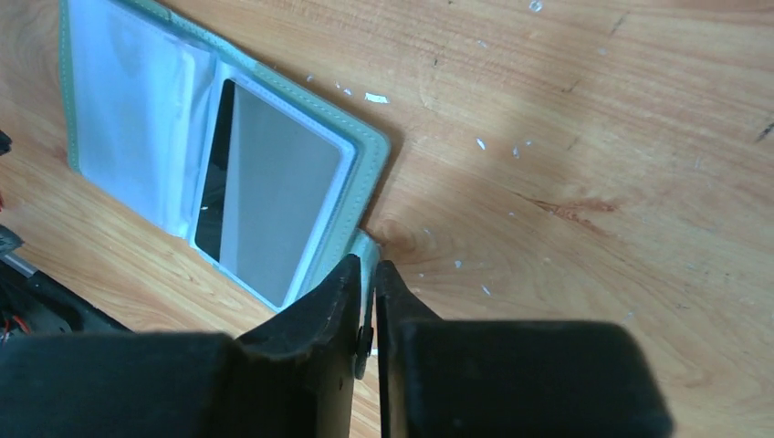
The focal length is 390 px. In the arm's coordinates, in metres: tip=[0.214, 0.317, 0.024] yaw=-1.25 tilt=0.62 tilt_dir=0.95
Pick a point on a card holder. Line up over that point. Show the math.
Card holder: at (226, 154)
Spot straight below the gripper: (377, 253)
Offset right in the picture ≈ -0.061 m
Offset up in the picture ≈ 0.037 m
Picture right, in the arm's axes = (cos(yaw), sin(yaw)) = (cos(-1.25), sin(-1.25)) = (0.315, -0.949)
Picture up, in the arm's axes = (-sin(yaw), cos(yaw)) = (0.949, 0.315)
Move = offset right * picture right + offset up * picture up = -0.061 * (0.315, -0.949) + 0.037 * (0.949, 0.315) = (0.016, 0.070) m
Goal = tip + move = (0.214, 0.317) + (0.016, 0.070) = (0.230, 0.387) m
Distance to move = sqrt(0.016^2 + 0.070^2) = 0.072 m
Lined up already (within 0.02 m)? 0.072 >= 0.02, so no
